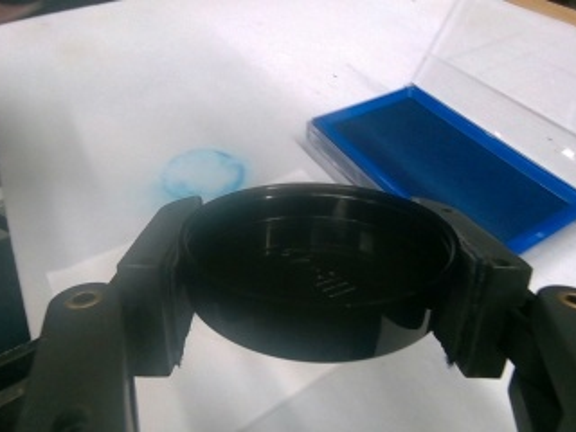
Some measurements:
Input: Is the round black cap at (324, 261) more remote from the camera than the spot at (166, 305)? (yes/no)
Output: Yes
Input: depth from camera for the spot at (339, 78)
Output: 309mm
Input: what is distance of the spot at (155, 414) to the camera
Output: 142mm
Input: Depth of the spot at (420, 324) from the viewer?
Output: 79mm
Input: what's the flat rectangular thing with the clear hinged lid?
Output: looks like an ink pad
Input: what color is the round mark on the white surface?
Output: It's light blue.
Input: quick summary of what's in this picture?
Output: A gripper holds a round black cap-like part over a white surface with paper, a faint ring-shaped stain and an open ink pad in a clear-lidded case.
